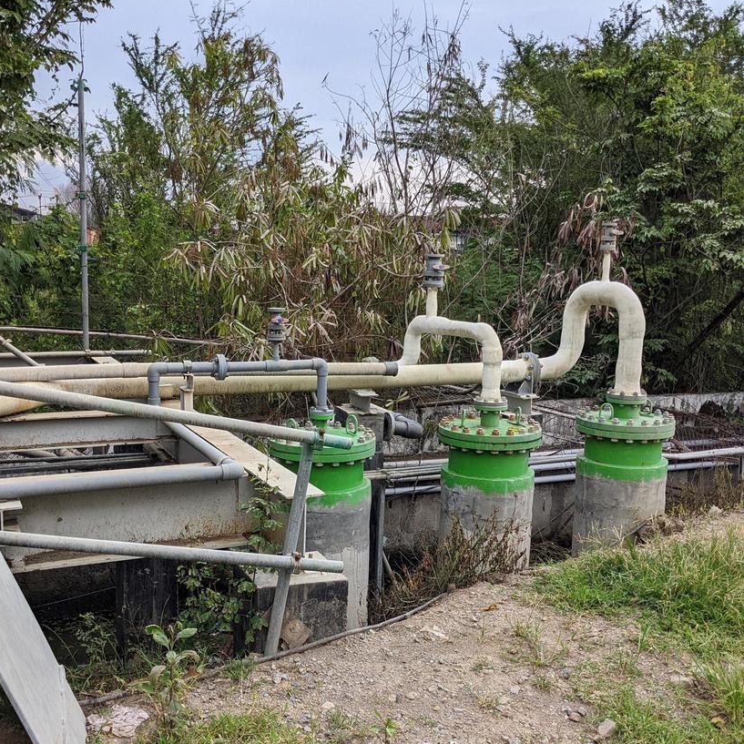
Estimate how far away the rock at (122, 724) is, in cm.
290.6
